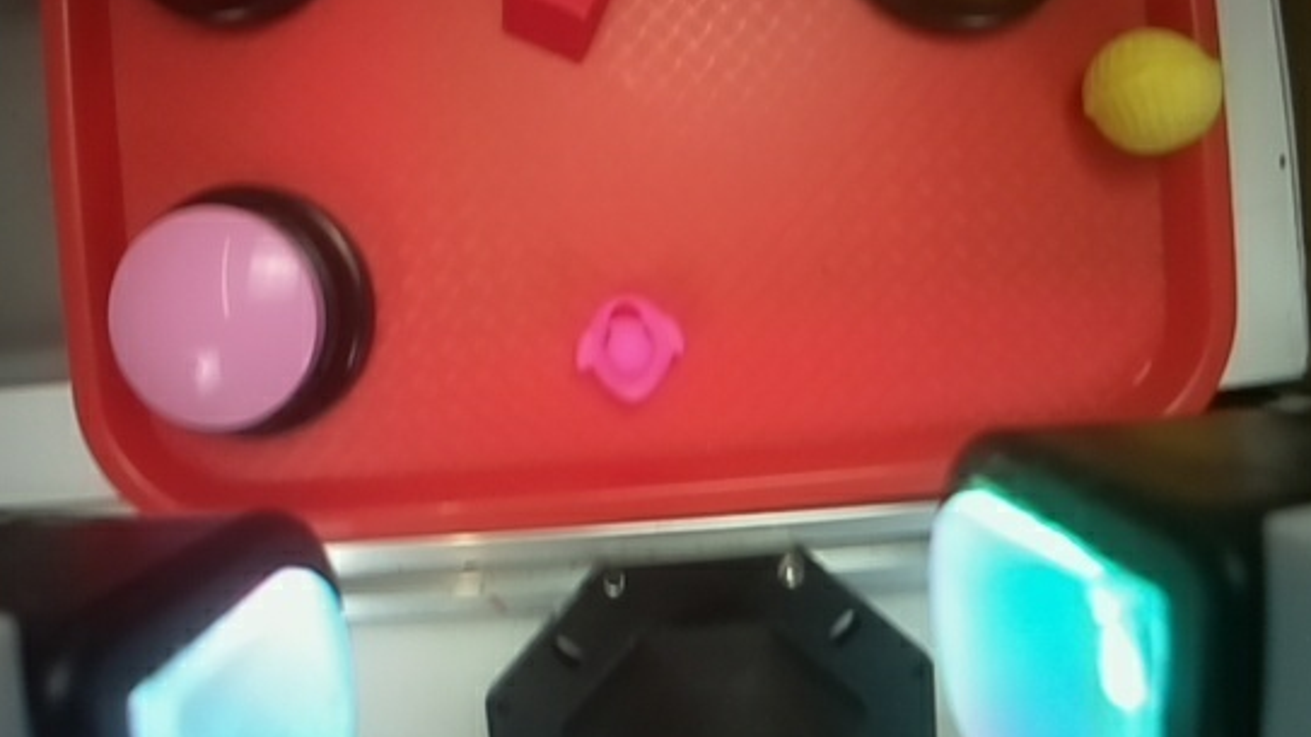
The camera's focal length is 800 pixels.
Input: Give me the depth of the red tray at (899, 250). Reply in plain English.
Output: The red tray at (899, 250) sits 27.3 cm from the camera.
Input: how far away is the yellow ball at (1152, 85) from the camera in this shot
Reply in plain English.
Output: The distance from the camera to the yellow ball at (1152, 85) is 23.6 cm.
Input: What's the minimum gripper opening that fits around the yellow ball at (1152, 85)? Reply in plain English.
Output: Edge to edge, the yellow ball at (1152, 85) spans 4.0 cm.
